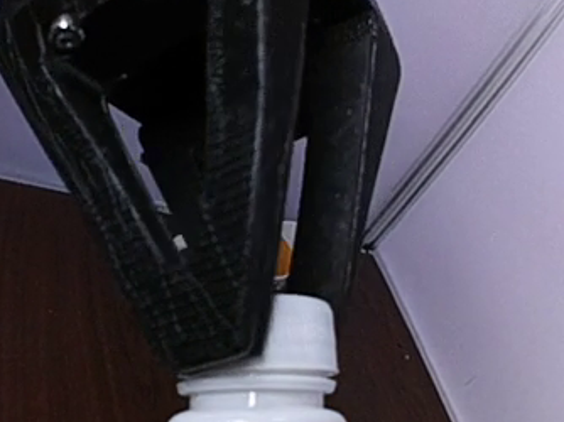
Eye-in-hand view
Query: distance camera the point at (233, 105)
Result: Estimated at 7.9 centimetres.
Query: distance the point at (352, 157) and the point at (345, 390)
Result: roughly 60.3 centimetres
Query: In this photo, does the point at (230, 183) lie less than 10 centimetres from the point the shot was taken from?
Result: yes
